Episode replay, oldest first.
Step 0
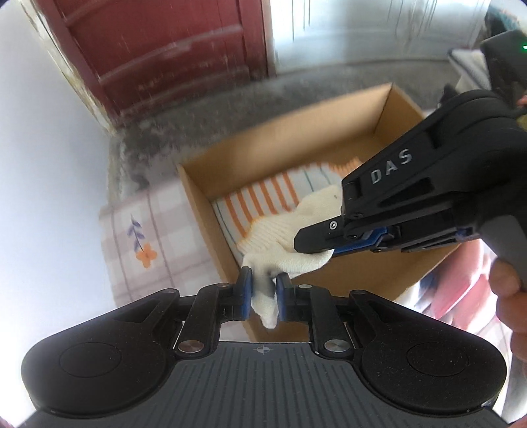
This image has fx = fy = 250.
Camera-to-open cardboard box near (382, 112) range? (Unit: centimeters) Roughly 31.6 centimeters from the viewpoint.
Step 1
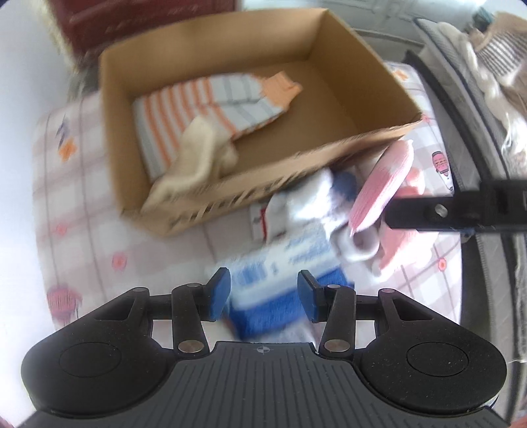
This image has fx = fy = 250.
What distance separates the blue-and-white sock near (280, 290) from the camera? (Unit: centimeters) 20.9 centimeters, roughly.
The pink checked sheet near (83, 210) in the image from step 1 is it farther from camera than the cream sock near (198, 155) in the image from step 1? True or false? true
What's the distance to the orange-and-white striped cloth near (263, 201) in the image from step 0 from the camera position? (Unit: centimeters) Approximately 32.5 centimeters.
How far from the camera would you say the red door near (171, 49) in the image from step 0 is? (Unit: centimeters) Depth: 76.7 centimeters.
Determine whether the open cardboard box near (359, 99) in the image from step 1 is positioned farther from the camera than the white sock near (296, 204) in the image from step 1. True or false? true
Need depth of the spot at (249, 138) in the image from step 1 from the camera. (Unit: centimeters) It's about 29.8 centimeters away.
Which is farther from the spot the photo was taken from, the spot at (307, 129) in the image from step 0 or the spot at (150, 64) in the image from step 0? I'd go with the spot at (150, 64) in the image from step 0.
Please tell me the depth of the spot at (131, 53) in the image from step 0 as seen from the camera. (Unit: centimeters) It's roughly 70.1 centimeters from the lens.
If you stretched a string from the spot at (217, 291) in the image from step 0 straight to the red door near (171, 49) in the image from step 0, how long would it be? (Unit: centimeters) I'd say 103.1 centimeters.
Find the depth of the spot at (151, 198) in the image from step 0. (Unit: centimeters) 35.2 centimeters or so.
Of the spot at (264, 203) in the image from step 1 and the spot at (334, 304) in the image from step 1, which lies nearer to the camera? It looks like the spot at (334, 304) in the image from step 1 is nearer.
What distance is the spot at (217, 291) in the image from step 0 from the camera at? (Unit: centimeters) Roughly 9.5 centimeters from the viewpoint.
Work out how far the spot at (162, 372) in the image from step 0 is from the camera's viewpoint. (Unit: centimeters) That's 4.7 centimeters.
